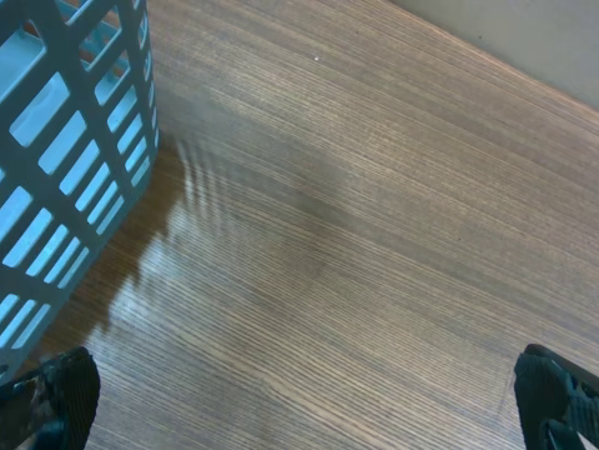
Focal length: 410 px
Tell me the sideways offset of the grey plastic lattice basket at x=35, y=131 relative to the end effector. [m] 0.098 left
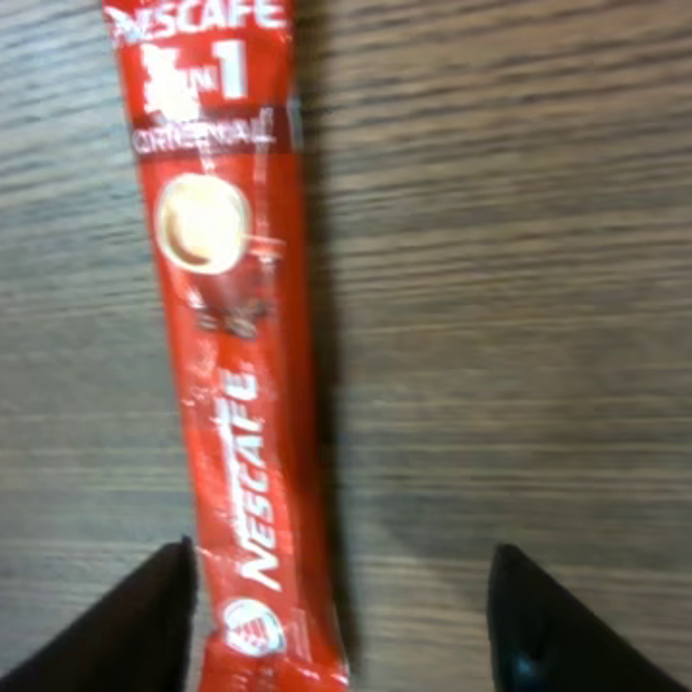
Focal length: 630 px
Tell me the sideways offset of the packet at x=204, y=49 relative to the end effector. [m] 0.020 left
